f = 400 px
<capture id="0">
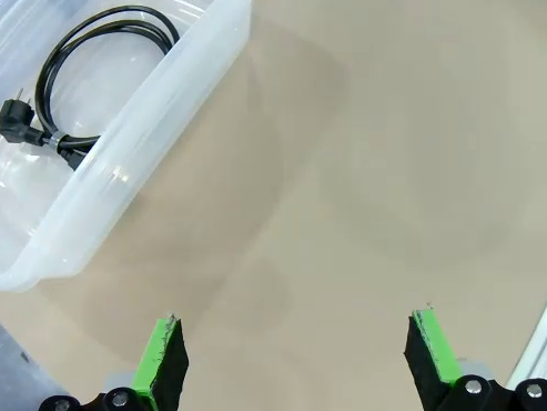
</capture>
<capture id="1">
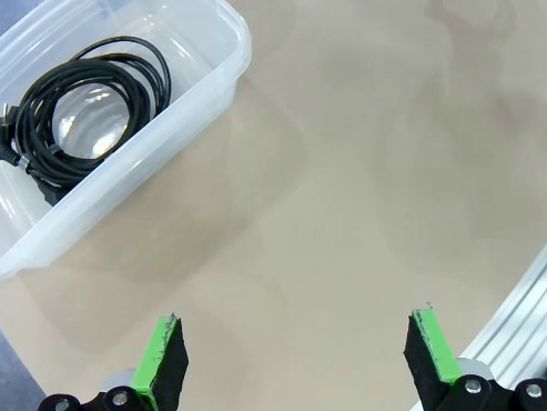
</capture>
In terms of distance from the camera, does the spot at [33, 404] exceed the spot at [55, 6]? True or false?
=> True
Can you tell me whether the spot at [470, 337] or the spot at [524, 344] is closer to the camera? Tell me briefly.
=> That's the spot at [470, 337].
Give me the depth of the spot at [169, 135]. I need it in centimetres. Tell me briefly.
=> Approximately 34.5 centimetres.
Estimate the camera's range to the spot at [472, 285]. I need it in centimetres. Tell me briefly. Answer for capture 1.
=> Somewhere near 40.7 centimetres.
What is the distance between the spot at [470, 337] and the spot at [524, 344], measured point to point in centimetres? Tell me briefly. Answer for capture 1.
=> Around 24.6 centimetres, point to point.
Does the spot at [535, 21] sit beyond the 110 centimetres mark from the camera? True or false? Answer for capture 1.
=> False
